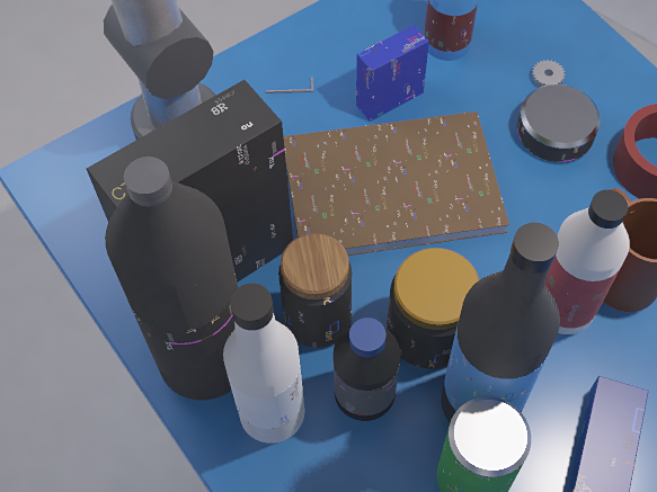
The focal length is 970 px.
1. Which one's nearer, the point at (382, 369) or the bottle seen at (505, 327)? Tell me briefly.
The bottle seen at (505, 327) sits closer.
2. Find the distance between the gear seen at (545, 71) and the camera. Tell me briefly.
That's 1087 millimetres.
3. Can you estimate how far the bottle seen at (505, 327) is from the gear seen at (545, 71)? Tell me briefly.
Close to 474 millimetres.
